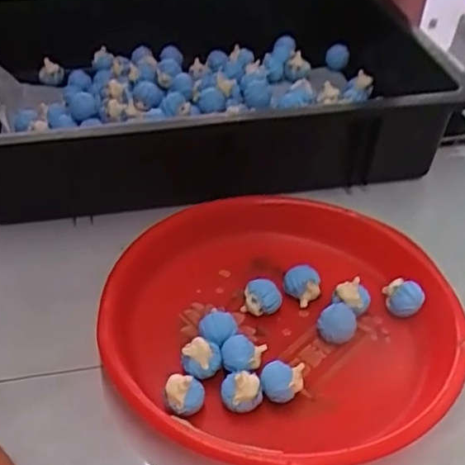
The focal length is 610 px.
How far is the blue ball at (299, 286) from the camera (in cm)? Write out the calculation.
Edge pixels: (302, 264), (302, 308)
Real size ≈ 3.5 cm
Apparent size = 308 - 264 = 44 px
Distance = focal length · real size / apparent size = 610 · 3.5 / 44 = 48.5 cm
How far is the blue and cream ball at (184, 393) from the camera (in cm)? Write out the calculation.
Edge pixels: (184, 374), (184, 418)
Real size ≈ 2.9 cm
Apparent size = 418 - 374 = 44 px
Distance = focal length · real size / apparent size = 610 · 2.9 / 44 = 40.2 cm
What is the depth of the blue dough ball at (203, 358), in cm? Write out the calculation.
Edge pixels: (200, 336), (200, 380)
Real size ≈ 3.1 cm
Apparent size = 380 - 336 = 44 px
Distance = focal length · real size / apparent size = 610 · 3.1 / 44 = 43.0 cm
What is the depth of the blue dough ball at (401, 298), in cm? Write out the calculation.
Edge pixels: (382, 294), (425, 294)
Real size ≈ 3.3 cm
Apparent size = 425 - 382 = 43 px
Distance = focal length · real size / apparent size = 610 · 3.3 / 43 = 46.8 cm
